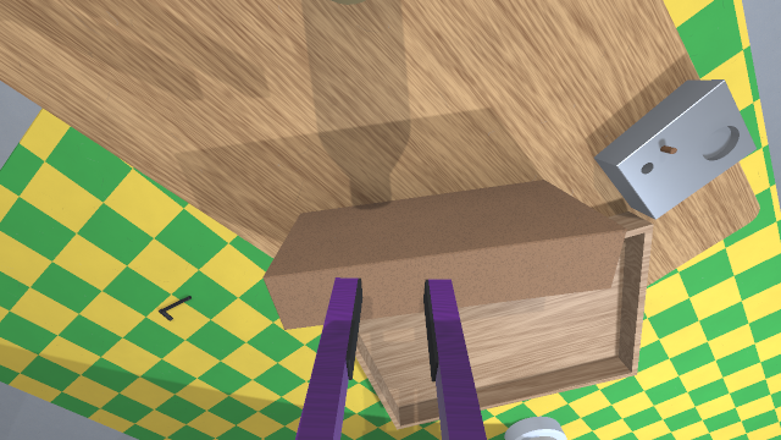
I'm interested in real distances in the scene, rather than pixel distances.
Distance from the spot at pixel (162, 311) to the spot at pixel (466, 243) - 33.9 centimetres
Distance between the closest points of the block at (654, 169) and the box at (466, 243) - 4.6 centimetres
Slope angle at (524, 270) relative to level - 0 degrees
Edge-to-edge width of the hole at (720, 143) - 2.8 centimetres
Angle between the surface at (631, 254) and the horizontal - 89 degrees
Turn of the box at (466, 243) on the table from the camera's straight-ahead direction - 87 degrees
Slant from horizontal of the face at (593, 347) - 0 degrees
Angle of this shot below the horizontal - 64 degrees
